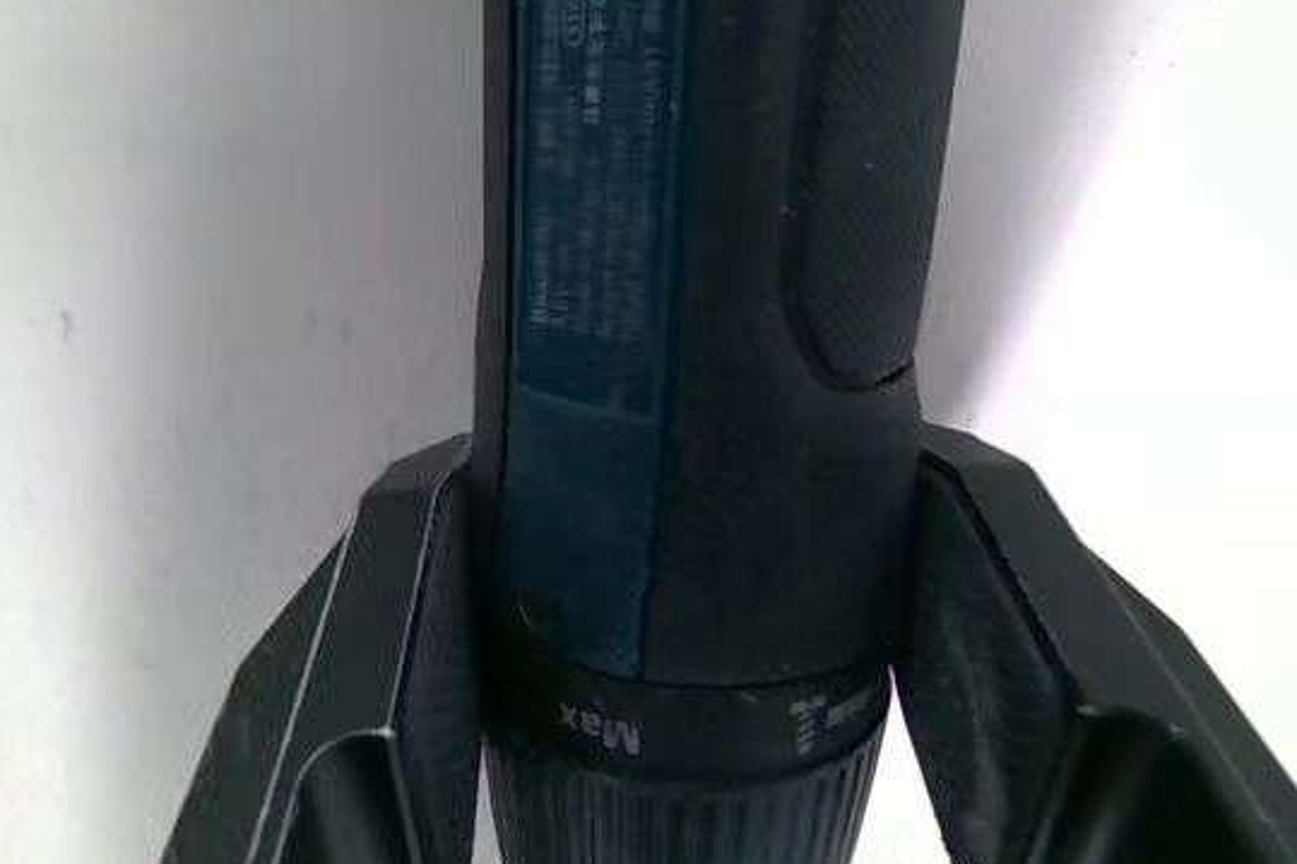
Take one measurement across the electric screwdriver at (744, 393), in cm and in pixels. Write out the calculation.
True size ≈ 3.5 cm
Edges: (476, 387), (919, 397)
Apparent size = sqrt((919 - 476)^2 + (397 - 387)^2) = 443 px
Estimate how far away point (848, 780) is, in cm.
8.1
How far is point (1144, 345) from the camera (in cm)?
10.3
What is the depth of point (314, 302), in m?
0.117
